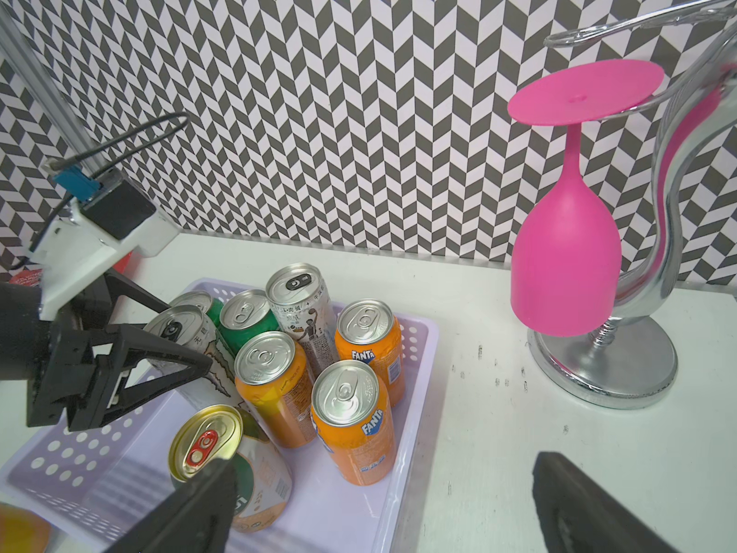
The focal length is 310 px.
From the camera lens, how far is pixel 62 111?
59.7 centimetres

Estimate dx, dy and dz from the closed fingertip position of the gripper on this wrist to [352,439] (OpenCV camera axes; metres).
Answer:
(-0.012, 0.061, 0.137)

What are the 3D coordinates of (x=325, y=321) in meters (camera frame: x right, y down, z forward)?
(-0.042, 0.044, 0.312)

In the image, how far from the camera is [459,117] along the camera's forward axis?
0.420 metres

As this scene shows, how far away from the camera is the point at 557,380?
347 millimetres

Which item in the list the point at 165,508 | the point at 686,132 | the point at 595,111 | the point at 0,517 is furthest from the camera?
the point at 0,517

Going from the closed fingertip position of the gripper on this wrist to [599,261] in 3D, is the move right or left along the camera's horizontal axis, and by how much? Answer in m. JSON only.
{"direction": "right", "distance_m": 0.167}

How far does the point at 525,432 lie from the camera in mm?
317

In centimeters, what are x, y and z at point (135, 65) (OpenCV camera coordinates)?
(-37.6, -31.5, 50.9)

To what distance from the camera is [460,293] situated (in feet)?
1.541

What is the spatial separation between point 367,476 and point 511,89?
1.430ft

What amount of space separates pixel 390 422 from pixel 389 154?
1.178ft

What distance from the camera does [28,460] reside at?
0.275 metres

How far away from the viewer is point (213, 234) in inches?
27.14

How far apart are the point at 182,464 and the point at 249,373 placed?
74 millimetres

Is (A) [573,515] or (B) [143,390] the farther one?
(B) [143,390]

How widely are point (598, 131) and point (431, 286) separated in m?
0.275

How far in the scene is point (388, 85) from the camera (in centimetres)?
42.3

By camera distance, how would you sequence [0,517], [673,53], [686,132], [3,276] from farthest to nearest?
[3,276], [673,53], [0,517], [686,132]

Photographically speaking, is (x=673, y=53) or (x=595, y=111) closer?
(x=595, y=111)

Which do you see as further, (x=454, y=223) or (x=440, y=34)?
(x=454, y=223)

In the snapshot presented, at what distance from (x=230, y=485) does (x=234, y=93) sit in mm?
540

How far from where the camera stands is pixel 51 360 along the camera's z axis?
7.28 inches

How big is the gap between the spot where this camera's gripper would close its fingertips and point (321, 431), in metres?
0.156

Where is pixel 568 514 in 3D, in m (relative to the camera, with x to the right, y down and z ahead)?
(0.048, 0.053, 0.072)

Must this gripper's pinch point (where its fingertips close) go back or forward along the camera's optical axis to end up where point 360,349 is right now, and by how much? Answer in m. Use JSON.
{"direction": "forward", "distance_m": 0.183}

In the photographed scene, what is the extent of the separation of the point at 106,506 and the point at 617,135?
2.249 ft
